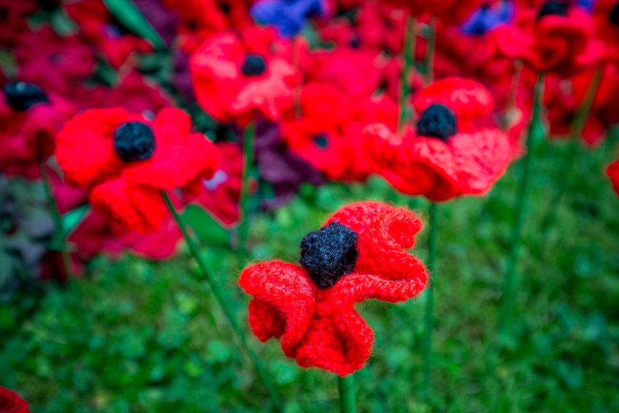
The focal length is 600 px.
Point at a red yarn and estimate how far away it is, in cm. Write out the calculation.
Location: (334, 306)
Opposite edges: (262, 341), (421, 224)
Apparent size = √((421 - 262)² + (341 - 224)²) = 197 px
True size ≈ 8.2 cm
Depth = focal length × true size / apparent size = 600 × 8.2 / 197 = 25.0 cm
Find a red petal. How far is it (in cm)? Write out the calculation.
Location: (282, 299)
Opposite edges: (266, 262), (294, 356)
Apparent size = √((294 - 266)² + (356 - 262)²) = 98 px
True size ≈ 4.1 cm
Depth = focal length × true size / apparent size = 600 × 4.1 / 98 = 25.1 cm
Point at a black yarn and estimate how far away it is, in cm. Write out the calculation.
Location: (329, 253)
Opposite edges: (312, 280), (346, 226)
Apparent size = √((346 - 312)² + (280 - 226)²) = 64 px
True size ≈ 2.7 cm
Depth = focal length × true size / apparent size = 600 × 2.7 / 64 = 25.3 cm
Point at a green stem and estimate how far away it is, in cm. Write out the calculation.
Location: (521, 210)
Opposite edges: (502, 332), (541, 72)
Apparent size = √((541 - 502)² + (332 - 72)²) = 263 px
True size ≈ 19.1 cm
Depth = focal length × true size / apparent size = 600 × 19.1 / 263 = 43.6 cm
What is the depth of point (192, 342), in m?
0.501
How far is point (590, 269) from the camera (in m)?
0.547
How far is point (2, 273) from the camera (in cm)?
51.1
